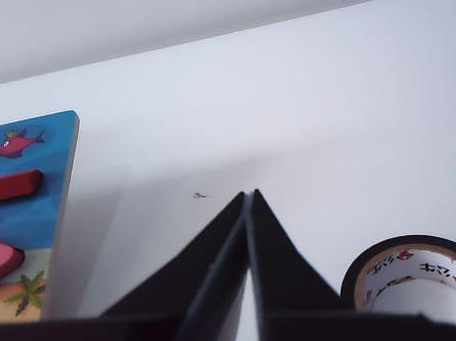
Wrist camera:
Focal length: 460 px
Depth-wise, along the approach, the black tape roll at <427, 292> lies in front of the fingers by 3 inches.
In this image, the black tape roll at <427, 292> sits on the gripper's right.
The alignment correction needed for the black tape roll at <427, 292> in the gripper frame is 3 inches right and 4 inches down.
